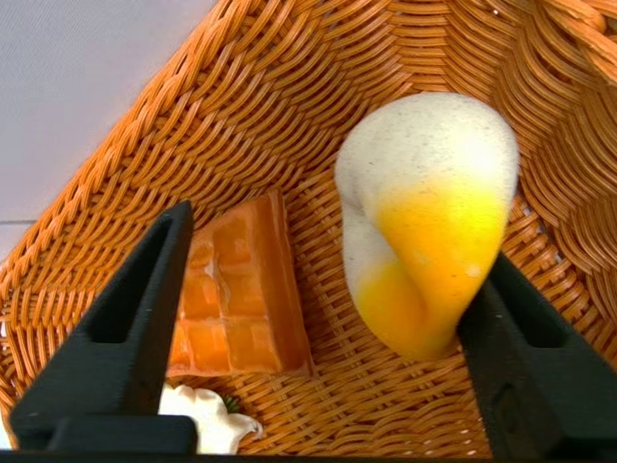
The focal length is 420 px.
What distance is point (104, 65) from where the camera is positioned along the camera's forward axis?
137mm

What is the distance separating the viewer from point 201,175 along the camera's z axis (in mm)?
191

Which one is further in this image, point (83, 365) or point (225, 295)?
point (225, 295)

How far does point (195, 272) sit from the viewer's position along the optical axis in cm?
19.7

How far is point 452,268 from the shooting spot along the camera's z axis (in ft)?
0.270

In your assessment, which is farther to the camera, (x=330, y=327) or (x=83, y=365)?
(x=330, y=327)

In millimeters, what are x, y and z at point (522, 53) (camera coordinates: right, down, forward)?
(58, -49, 119)

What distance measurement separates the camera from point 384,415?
0.199m

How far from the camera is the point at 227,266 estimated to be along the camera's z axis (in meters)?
0.188

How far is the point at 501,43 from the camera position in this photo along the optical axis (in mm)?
127

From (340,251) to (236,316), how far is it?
59mm

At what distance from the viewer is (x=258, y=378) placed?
0.228 metres

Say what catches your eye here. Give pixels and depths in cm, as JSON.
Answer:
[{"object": "triangular orange-brown waffle slice", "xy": [238, 289], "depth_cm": 18.7}]

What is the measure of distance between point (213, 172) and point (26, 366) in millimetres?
157

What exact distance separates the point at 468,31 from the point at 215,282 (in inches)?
5.47

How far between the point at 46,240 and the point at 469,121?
7.37 inches

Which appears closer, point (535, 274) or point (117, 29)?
point (117, 29)

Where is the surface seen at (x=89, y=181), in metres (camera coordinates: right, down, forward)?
(-0.092, -0.021, 0.167)
